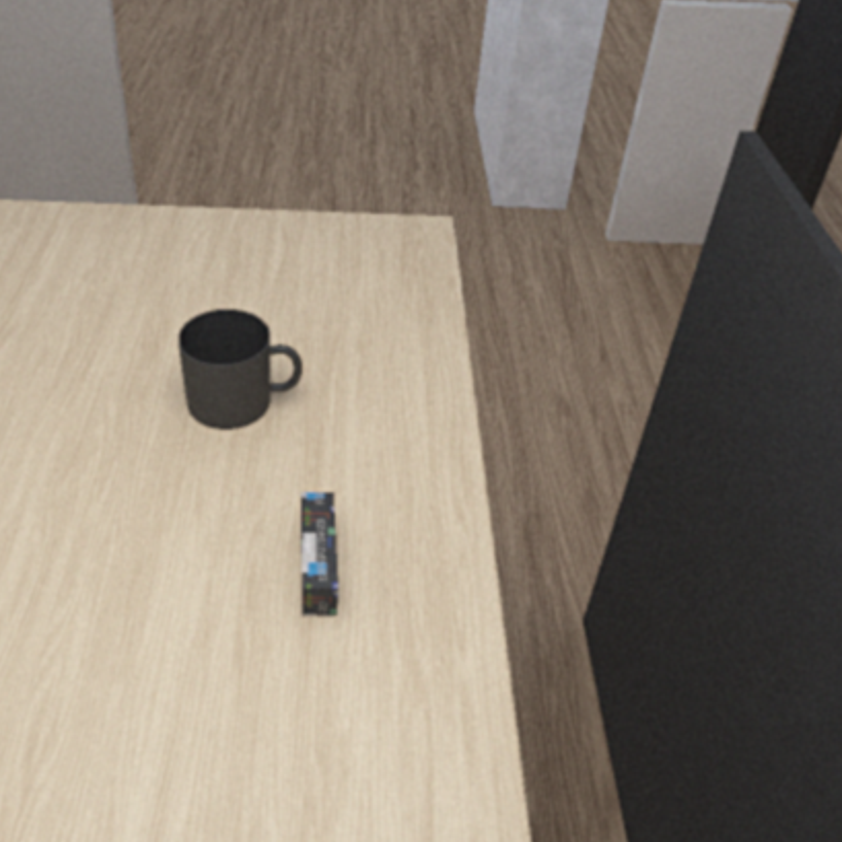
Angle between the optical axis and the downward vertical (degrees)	47
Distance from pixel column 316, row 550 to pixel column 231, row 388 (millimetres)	201
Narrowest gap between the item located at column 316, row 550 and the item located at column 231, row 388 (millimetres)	134
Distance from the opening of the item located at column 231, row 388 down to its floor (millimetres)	81
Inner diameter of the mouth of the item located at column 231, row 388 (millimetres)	88
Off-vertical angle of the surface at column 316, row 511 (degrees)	90
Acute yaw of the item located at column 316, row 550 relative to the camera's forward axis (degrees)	11
